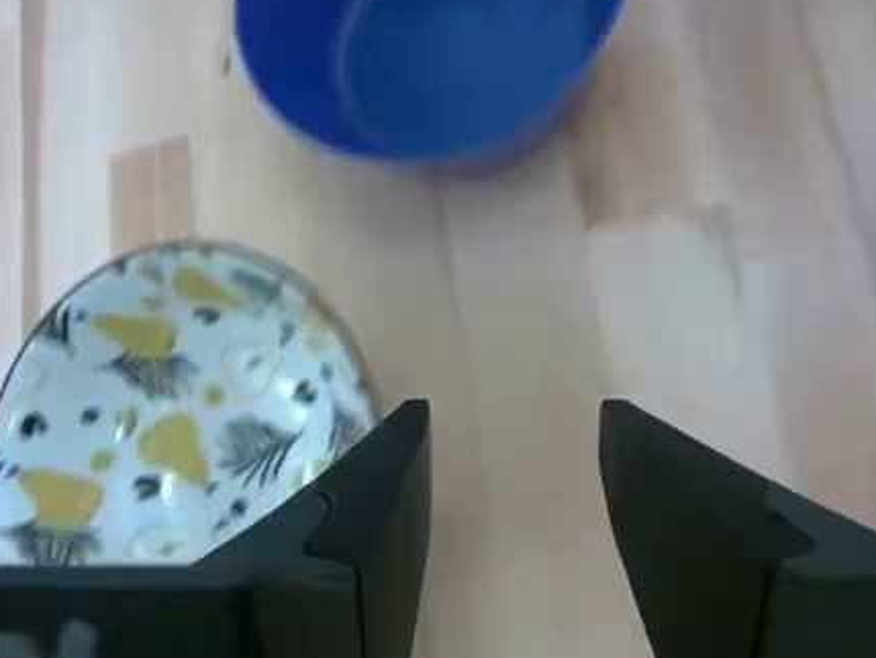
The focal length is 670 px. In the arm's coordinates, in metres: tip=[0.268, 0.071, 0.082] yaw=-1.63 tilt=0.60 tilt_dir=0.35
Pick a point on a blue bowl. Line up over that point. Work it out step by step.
Blue bowl: at (423, 39)
Where the gripper would land: (571, 426)
Gap right in the image ~ -0.045 m
Gap up in the image ~ 0.132 m
Image right, in the arm's axes = (cos(yaw), sin(yaw)) = (cos(-1.63), sin(-1.63)) = (-0.059, -0.998)
Image up, in the arm's axes = (-sin(yaw), cos(yaw)) = (0.998, -0.059)
Move = gap right * image right + gap up * image up = -0.045 * (-0.059, -0.998) + 0.132 * (0.998, -0.059) = (0.134, 0.037) m
Target = tip + move = (0.268, 0.071) + (0.134, 0.037) = (0.402, 0.108) m
Distance to move = sqrt(0.134**2 + 0.037**2) = 0.139 m
Lined up already (within 0.02 m)? 0.139 >= 0.02, so no
